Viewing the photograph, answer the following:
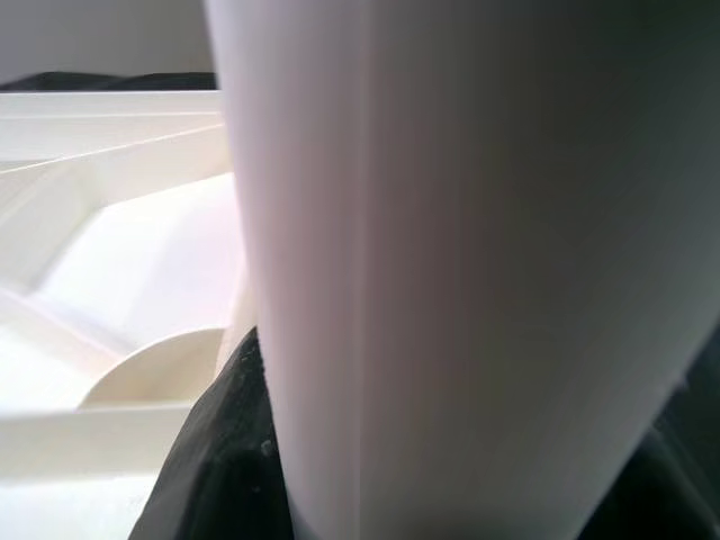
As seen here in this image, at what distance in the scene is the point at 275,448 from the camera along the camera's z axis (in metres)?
0.062

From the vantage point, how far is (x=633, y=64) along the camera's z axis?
4.0 cm

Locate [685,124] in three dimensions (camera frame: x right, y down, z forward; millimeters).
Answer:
(31, -13, 44)

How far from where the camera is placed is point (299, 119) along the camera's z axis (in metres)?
0.051

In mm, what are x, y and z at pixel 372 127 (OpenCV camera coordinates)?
(1, -14, 46)

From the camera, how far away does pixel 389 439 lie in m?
0.060

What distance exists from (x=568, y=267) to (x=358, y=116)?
27 millimetres

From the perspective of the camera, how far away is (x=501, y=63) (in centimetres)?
4.0

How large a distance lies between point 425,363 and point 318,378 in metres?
0.015

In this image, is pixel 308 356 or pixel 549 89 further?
pixel 308 356

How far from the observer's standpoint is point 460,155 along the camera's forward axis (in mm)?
44

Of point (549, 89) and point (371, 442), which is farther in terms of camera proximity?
point (371, 442)

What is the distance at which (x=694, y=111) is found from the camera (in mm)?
43

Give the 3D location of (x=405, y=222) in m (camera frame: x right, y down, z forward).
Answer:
(0.005, -0.004, 0.048)

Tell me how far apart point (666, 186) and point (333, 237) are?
35mm

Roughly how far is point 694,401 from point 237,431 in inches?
2.54

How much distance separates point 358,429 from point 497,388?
0.063 ft

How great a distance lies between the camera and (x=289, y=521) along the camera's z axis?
63 millimetres

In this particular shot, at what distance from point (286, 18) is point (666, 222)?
46mm

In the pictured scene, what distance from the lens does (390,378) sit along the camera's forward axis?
0.186ft
